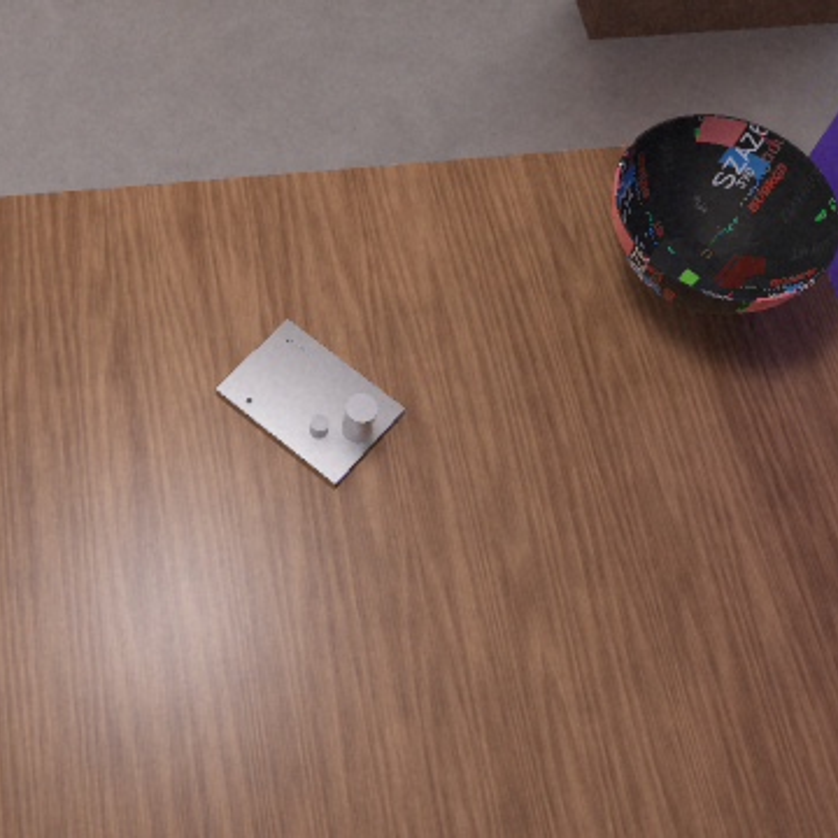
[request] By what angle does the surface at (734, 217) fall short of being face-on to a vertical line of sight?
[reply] 49 degrees.
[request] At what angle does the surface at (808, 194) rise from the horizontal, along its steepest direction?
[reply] 74 degrees.
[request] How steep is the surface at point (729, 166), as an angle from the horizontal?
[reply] 61 degrees.
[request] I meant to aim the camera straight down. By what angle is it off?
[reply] 28 degrees.
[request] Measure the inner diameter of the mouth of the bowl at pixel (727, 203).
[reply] 169mm.
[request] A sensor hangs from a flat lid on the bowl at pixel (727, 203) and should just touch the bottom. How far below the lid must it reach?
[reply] 88mm.
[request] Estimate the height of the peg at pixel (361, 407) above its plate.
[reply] 34mm.
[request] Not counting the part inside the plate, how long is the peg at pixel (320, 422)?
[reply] 13mm.
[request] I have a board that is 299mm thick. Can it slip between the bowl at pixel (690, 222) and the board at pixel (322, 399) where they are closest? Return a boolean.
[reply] False
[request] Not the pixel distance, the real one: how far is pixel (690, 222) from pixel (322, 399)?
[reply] 352mm.
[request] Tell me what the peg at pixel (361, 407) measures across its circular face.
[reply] 23mm.
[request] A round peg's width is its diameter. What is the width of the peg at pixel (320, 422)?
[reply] 13mm.
